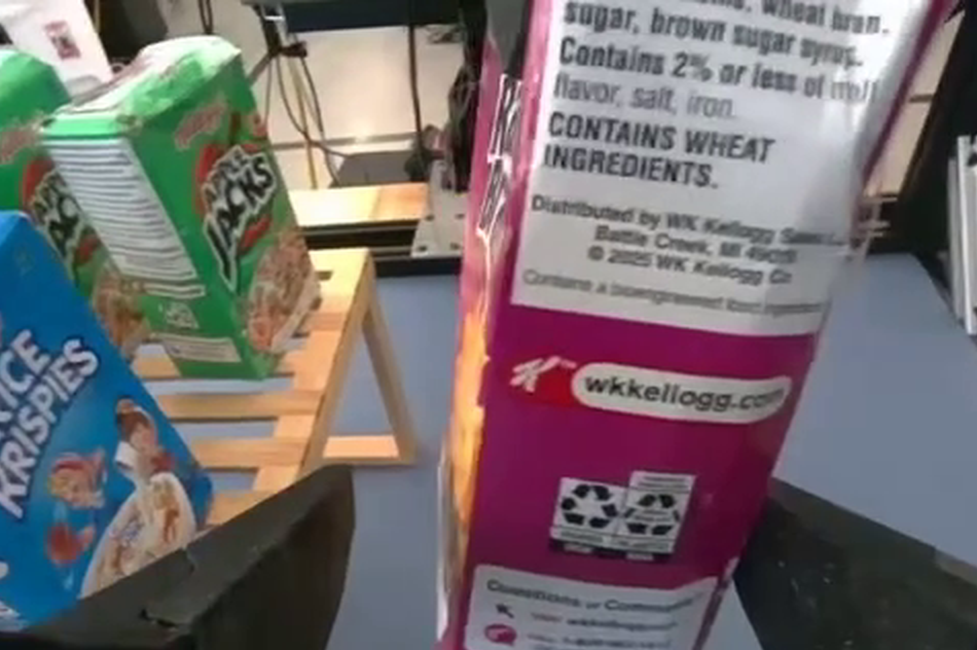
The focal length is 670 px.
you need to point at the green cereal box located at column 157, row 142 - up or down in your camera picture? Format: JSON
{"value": "up"}
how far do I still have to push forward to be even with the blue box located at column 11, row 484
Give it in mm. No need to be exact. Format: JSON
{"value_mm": 43}
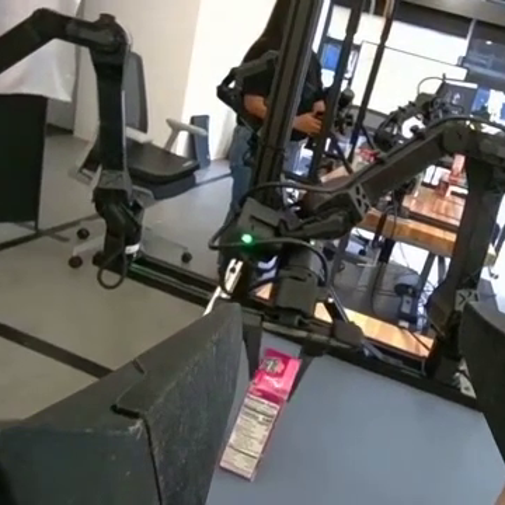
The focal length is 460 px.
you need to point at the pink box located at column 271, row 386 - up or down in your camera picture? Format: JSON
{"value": "down"}
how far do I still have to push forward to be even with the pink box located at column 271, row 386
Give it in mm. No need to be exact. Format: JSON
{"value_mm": 282}
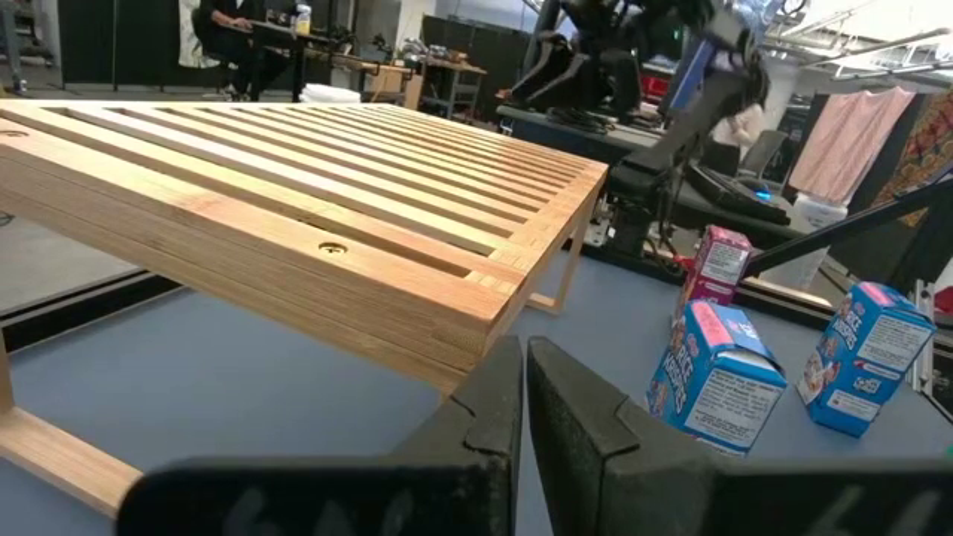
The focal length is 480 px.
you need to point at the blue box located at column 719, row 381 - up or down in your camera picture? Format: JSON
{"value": "down"}
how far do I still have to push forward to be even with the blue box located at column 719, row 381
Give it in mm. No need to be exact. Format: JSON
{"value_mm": 118}
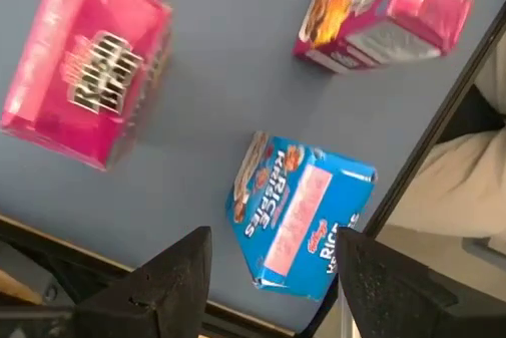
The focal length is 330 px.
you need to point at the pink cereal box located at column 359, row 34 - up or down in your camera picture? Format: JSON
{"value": "up"}
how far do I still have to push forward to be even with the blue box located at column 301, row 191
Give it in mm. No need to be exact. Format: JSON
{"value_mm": 48}
